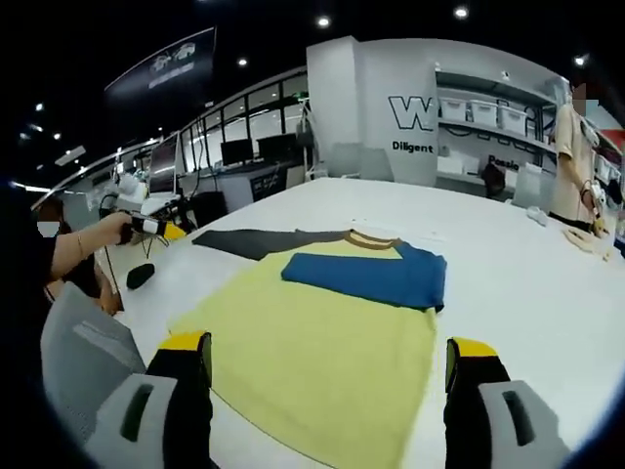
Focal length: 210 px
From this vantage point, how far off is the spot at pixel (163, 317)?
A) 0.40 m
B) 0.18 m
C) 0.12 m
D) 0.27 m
D) 0.27 m
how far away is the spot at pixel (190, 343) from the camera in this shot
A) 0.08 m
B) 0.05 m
A) 0.08 m
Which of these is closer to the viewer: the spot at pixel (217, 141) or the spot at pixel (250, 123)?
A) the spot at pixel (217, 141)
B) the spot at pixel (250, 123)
B) the spot at pixel (250, 123)
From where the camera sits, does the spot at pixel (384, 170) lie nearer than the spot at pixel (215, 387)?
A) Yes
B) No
B) No
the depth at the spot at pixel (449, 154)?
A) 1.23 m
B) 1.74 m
B) 1.74 m
